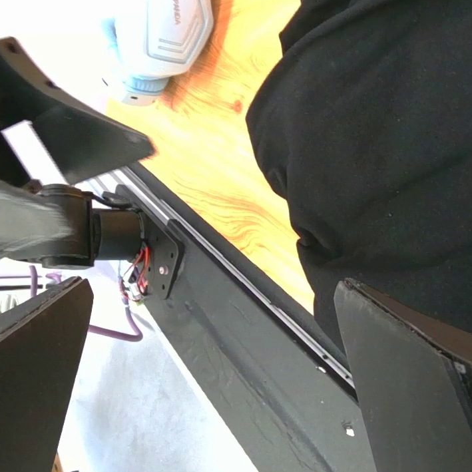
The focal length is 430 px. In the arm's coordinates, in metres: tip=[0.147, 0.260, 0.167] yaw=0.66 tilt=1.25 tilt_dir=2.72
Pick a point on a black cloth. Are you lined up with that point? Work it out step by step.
Black cloth: pixel (447, 108)
Spot straight below the gripper: (401, 282)
Offset right in the picture ~ 0.028 m
Offset up in the picture ~ 0.081 m
Picture right, in the arm's axes = (cos(yaw), sin(yaw)) = (cos(0.66), sin(0.66)) = (0.790, 0.613)
Picture up, in the arm's axes = (-sin(yaw), cos(yaw)) = (-0.613, 0.790)
Move = offset right * picture right + offset up * picture up = 0.028 * (0.790, 0.613) + 0.081 * (-0.613, 0.790) = (-0.028, 0.081) m
Goal = tip + move = (0.147, 0.260) + (-0.028, 0.081) = (0.119, 0.341) m
Length of the move = sqrt((-0.028)**2 + 0.081**2) = 0.086 m
Lined up (within 0.02 m)? 0.086 >= 0.02, so no
